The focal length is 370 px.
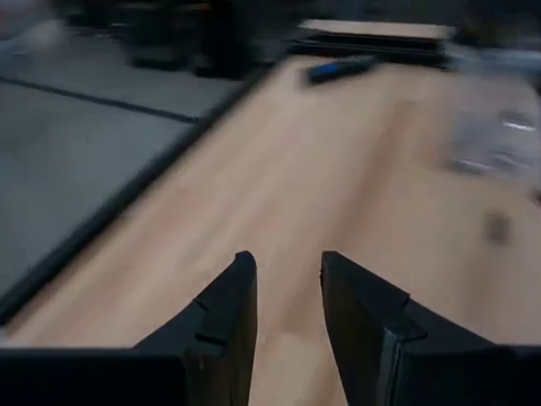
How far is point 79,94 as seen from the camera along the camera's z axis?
2743mm

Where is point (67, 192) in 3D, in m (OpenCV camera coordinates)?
(-1.091, -0.058, 1.889)

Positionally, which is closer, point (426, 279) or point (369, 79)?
point (426, 279)

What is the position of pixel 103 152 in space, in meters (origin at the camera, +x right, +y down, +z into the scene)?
(-0.998, -0.299, 2.116)

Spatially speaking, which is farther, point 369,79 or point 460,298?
point 369,79

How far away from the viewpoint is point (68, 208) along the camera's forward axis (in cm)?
179.6

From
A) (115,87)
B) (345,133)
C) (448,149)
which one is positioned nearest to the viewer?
(448,149)

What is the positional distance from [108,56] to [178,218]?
3345 millimetres

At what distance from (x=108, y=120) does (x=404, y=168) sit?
2355 mm

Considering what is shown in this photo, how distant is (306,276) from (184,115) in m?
2.14

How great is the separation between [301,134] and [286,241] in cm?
20.2

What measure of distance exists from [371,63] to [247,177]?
333mm

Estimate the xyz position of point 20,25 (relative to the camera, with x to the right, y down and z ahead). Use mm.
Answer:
(-2756, -1962, 3849)

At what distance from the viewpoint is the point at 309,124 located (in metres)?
0.56

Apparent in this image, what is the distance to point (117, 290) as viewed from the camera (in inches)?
14.66

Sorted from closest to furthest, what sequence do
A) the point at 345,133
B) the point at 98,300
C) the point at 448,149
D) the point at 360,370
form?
the point at 360,370 < the point at 98,300 < the point at 448,149 < the point at 345,133

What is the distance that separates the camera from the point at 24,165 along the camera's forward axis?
2125mm

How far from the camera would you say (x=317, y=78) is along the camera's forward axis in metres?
0.63

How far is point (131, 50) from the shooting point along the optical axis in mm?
2934

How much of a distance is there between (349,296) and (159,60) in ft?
10.27

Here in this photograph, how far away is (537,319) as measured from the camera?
0.31 meters

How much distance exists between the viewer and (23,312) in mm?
362
